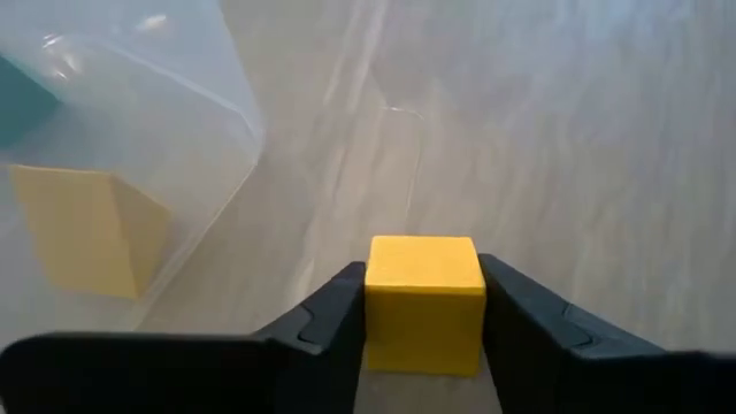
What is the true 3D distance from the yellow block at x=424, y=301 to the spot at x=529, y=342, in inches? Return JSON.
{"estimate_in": 1.0}
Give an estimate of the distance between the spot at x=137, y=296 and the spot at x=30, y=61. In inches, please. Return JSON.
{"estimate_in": 4.9}
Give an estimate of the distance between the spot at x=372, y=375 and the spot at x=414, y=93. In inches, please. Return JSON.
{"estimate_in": 3.8}
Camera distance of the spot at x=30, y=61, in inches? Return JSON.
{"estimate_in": 6.2}
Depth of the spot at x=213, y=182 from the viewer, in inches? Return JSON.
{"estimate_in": 5.1}
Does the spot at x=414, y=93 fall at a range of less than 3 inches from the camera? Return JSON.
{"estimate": false}
